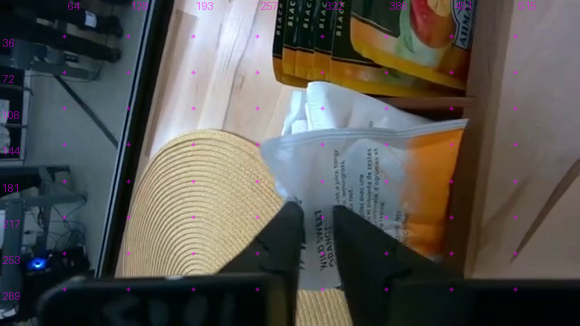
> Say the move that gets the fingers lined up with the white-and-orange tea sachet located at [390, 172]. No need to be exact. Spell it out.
right by twenty-five millimetres, then up by seventeen millimetres
